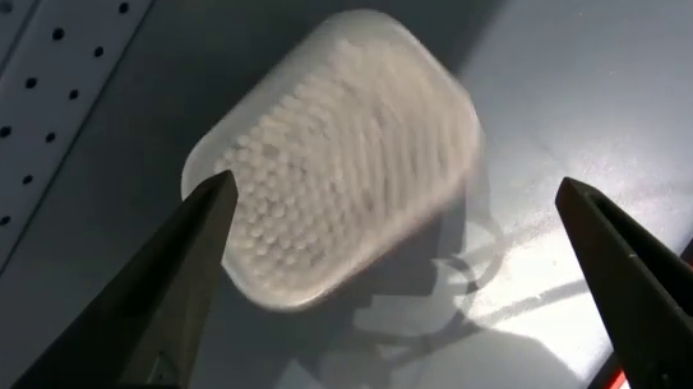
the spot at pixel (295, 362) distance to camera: 0.222 m.
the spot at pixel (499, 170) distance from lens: 0.205 m.
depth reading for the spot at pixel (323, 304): 0.221 m.
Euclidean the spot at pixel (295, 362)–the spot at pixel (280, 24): 0.176 m.
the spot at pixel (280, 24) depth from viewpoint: 0.224 m.
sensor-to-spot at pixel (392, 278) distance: 0.213 m.
